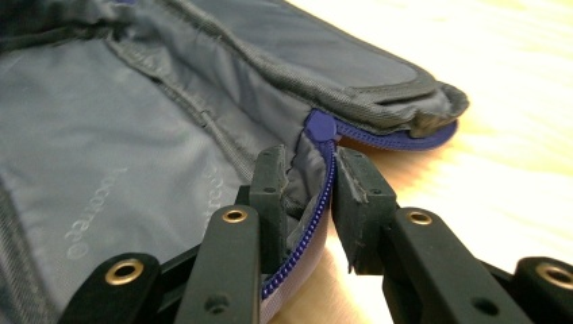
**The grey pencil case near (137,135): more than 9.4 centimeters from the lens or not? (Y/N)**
Y

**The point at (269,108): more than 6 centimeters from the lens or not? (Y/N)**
Y

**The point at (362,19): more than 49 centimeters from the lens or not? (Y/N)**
N

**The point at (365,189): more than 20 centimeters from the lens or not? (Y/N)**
N

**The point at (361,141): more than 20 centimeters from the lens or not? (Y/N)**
N

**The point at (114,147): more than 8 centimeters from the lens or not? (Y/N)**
Y

